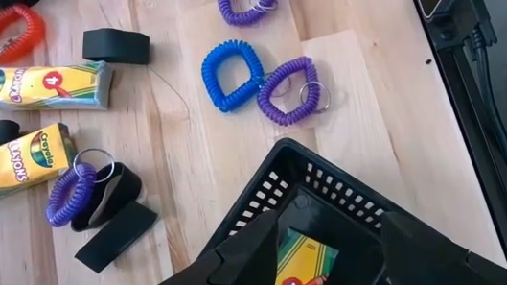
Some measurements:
How far apart, point to point, are the small blue coil seen at <231, 48> and the yellow Crayola packet seen at <31, 159>? Round it. Answer: 17 cm
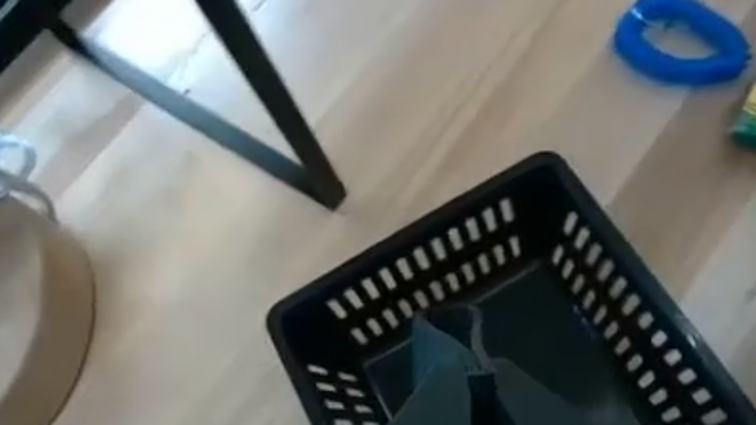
How far apart, point to point, are the small blue coil seen at <663, 6> and the black basket seen at <518, 250>? Round it. Answer: 14 cm
